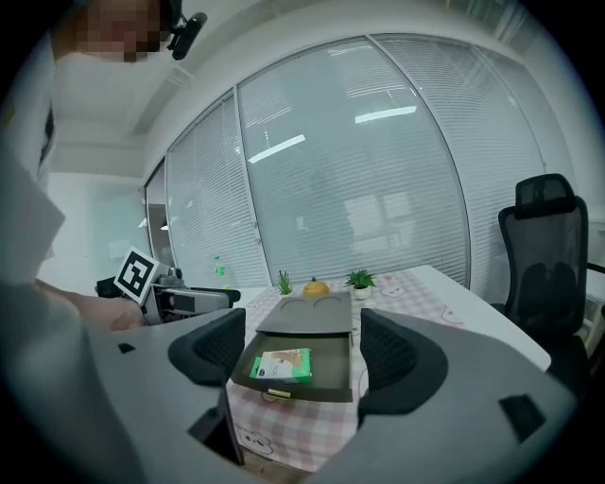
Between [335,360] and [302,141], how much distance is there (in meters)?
0.87

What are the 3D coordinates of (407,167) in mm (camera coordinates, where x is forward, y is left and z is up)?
(521, -477, 326)

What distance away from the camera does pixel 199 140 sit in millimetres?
925

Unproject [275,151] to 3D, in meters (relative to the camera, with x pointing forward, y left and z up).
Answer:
(0.712, 0.150, 0.487)

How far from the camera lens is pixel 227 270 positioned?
0.91 metres

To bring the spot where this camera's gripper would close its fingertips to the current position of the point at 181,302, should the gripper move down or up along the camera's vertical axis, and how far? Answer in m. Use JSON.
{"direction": "down", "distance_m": 0.027}

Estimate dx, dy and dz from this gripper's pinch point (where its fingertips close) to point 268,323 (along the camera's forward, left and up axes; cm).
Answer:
(23.9, 8.3, -17.3)

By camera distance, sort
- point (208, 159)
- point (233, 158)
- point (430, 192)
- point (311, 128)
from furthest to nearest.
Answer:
point (208, 159), point (233, 158), point (311, 128), point (430, 192)

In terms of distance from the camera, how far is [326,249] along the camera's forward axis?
0.69 m

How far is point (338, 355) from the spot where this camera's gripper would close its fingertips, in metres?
0.24

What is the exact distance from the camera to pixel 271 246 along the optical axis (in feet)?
2.55

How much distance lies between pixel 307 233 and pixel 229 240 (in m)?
0.53

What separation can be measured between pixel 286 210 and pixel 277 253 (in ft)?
0.79

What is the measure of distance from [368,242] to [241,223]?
71.4cm

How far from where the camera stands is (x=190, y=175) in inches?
38.55

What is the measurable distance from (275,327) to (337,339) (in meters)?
0.15

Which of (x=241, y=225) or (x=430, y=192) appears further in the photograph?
(x=241, y=225)

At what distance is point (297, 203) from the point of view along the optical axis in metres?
0.70

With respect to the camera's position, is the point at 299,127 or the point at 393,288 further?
the point at 299,127

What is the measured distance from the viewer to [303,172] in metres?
0.68

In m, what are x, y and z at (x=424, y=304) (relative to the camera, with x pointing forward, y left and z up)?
(0.299, -0.334, -0.179)

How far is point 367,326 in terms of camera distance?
0.238 feet

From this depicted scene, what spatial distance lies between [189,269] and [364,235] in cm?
141.0

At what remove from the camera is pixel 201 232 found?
3.168ft

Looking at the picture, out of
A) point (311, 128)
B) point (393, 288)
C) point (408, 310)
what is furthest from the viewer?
point (311, 128)

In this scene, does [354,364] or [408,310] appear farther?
[408,310]

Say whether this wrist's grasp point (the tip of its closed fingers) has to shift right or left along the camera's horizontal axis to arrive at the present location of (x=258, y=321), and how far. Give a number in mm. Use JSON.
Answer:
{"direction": "left", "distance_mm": 145}
